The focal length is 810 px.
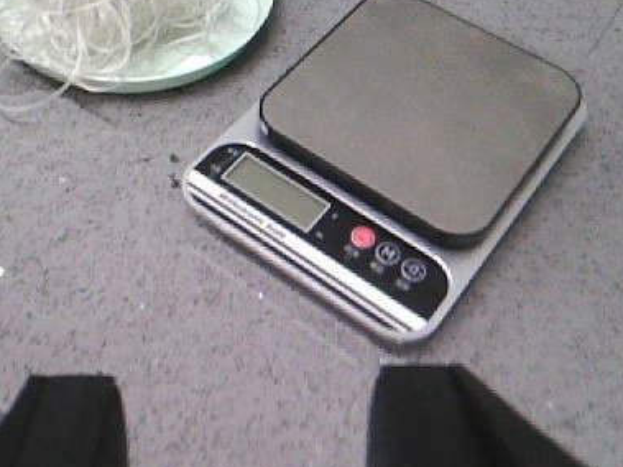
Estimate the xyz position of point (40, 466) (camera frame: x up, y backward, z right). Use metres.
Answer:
(-0.026, -0.088, -0.030)

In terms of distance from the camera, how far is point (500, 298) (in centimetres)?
42.1

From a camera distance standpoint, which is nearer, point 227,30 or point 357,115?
point 357,115

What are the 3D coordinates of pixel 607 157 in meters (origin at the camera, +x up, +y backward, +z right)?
(0.044, -0.486, 0.168)

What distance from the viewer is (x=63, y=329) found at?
0.375m

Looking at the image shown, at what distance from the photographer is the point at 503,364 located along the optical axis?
40.0 cm

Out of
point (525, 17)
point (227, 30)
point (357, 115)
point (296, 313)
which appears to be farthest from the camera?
point (525, 17)

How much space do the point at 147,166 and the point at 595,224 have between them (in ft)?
0.803

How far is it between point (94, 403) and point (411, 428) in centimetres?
4.0

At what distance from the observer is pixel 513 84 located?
1.497ft

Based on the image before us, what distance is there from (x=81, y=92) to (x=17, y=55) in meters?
0.041

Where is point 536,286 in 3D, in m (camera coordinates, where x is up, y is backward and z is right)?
(-0.027, -0.428, 0.113)

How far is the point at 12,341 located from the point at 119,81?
15.7 centimetres

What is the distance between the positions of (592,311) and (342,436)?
147 mm

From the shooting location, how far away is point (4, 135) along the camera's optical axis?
434mm

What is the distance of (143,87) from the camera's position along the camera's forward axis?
454 millimetres

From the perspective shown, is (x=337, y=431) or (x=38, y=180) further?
(x=38, y=180)

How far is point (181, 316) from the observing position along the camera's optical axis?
388mm

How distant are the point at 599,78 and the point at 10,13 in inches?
14.18

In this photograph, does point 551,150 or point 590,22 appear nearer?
point 551,150

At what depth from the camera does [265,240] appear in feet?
1.297

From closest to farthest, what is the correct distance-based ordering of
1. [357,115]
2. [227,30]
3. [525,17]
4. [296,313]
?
[296,313]
[357,115]
[227,30]
[525,17]

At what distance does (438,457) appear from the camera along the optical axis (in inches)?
3.84
